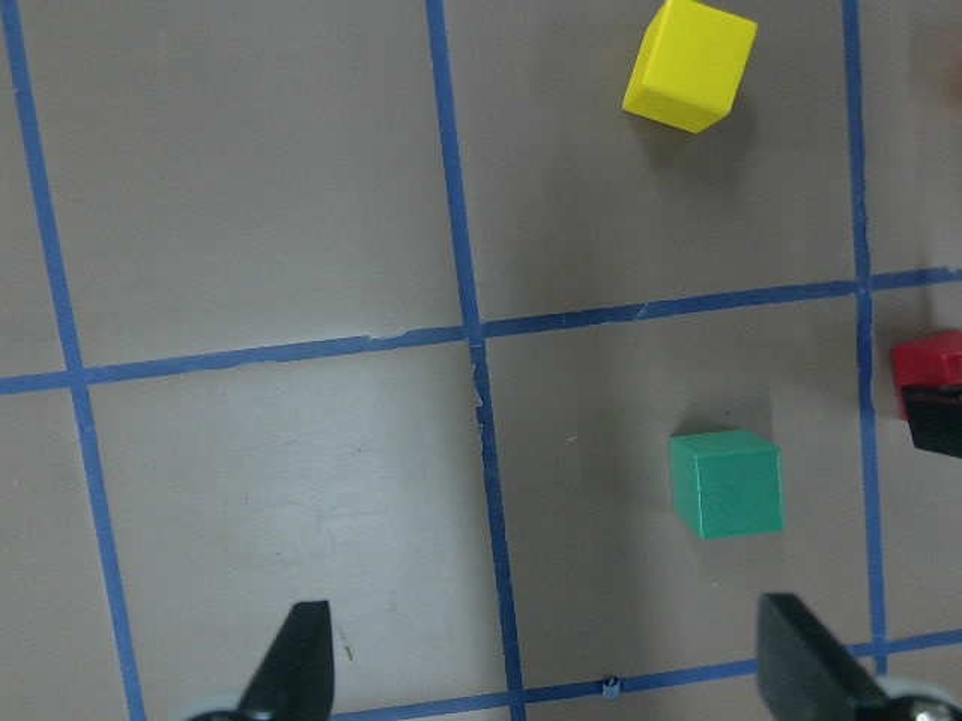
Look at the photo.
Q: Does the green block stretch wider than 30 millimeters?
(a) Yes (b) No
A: a
